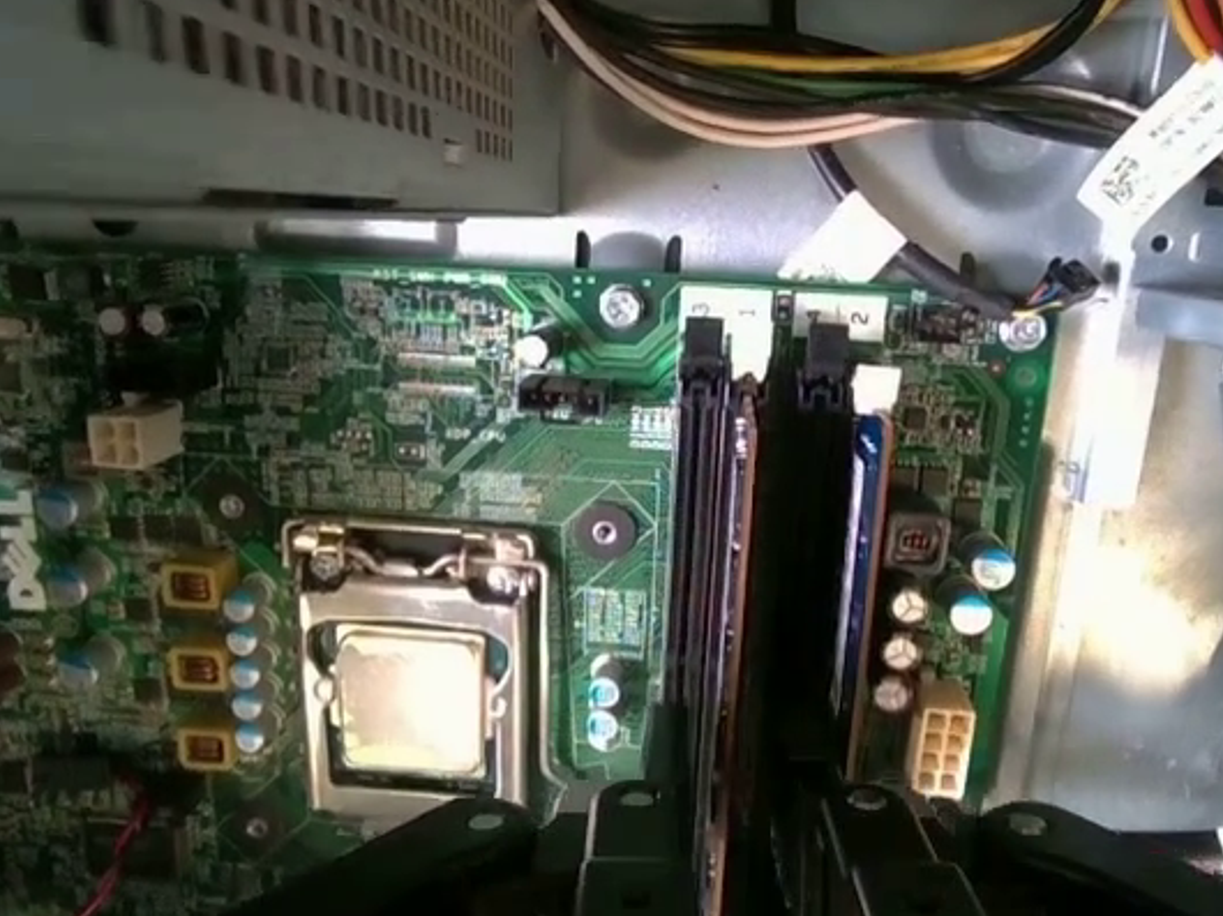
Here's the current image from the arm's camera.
the square metal processor socket at 411,684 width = 3.0 centimetres.
range the square metal processor socket at 411,684 to the motherboard at 314,550 = 3.3 centimetres.
the square metal processor socket at 411,684 distance to camera = 18.4 centimetres.
